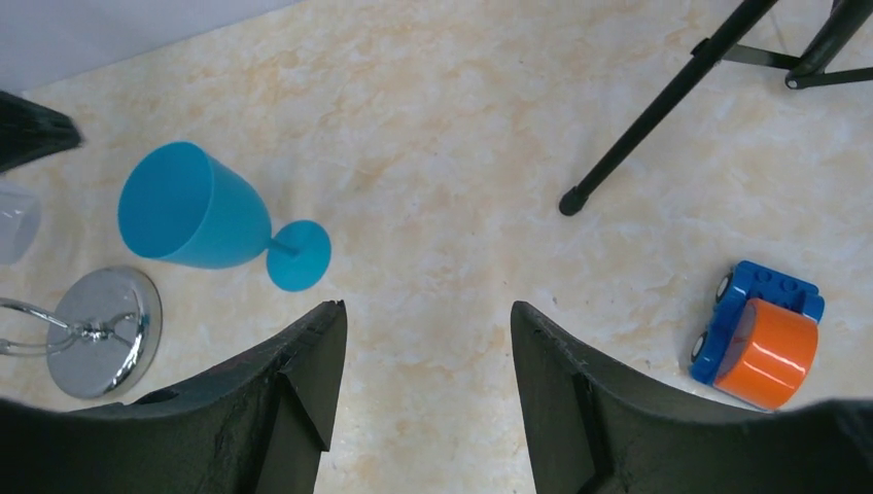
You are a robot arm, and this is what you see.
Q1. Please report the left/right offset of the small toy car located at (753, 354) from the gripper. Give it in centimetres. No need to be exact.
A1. right: 19 cm

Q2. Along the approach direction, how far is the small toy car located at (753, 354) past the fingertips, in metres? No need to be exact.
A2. 0.04 m

